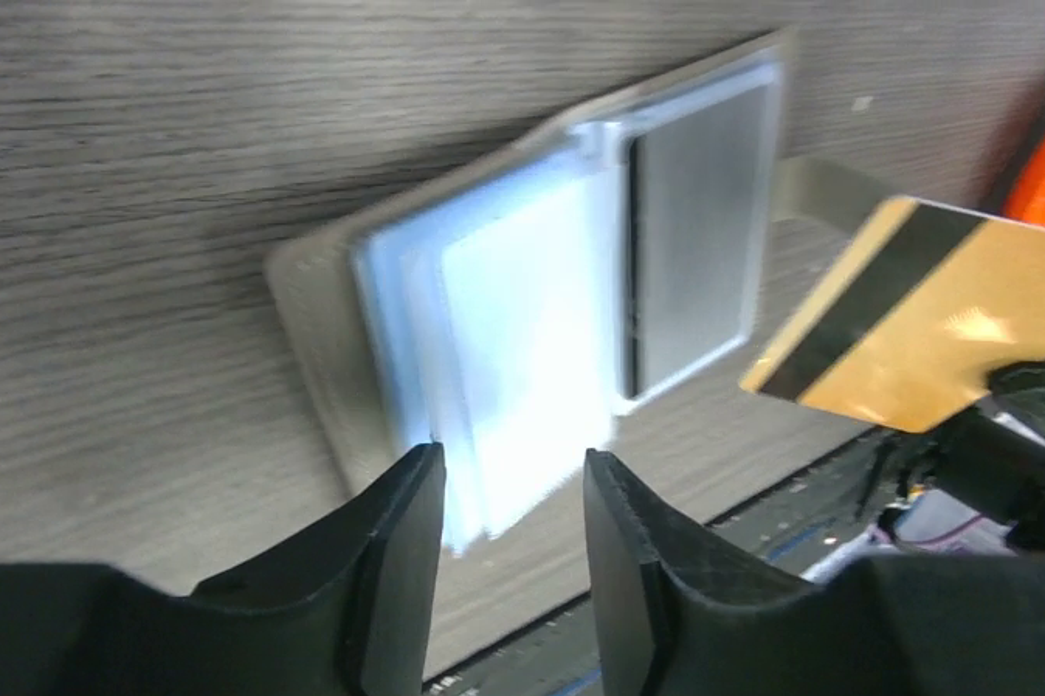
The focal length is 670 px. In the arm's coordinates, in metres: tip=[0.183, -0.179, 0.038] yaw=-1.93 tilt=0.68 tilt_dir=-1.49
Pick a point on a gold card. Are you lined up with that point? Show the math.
Gold card: pixel (958, 293)
Going straight down, the gripper lands at: (450, 403)
Gap right in the image: about 0.083 m
Gap up in the image: about 0.035 m
Image right, in the arm's axes = (cos(yaw), sin(yaw)) = (cos(-1.93), sin(-1.93)) = (-0.352, -0.936)
Image up, in the arm's axes = (-sin(yaw), cos(yaw)) = (0.936, -0.352)
Move = gap right * image right + gap up * image up = 0.083 * (-0.352, -0.936) + 0.035 * (0.936, -0.352) = (0.004, -0.090) m
Goal = tip + move = (0.183, -0.179) + (0.004, -0.090) = (0.187, -0.269) m
Length of the move = sqrt(0.004^2 + (-0.090)^2) = 0.090 m
Lined up (within 0.02 m)? 0.090 >= 0.02, so no
